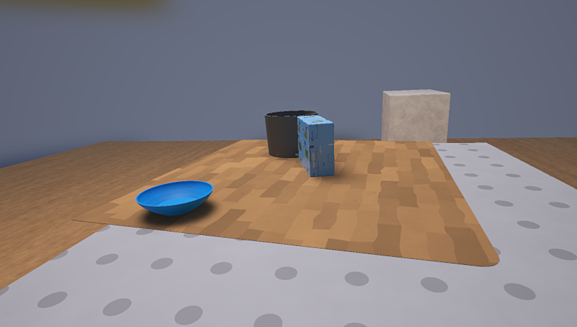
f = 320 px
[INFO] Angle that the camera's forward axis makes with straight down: 75°
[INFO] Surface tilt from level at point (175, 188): 47°
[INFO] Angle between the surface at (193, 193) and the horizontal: 38°
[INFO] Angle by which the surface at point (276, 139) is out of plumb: 3°
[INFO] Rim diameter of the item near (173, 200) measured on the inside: 80 mm
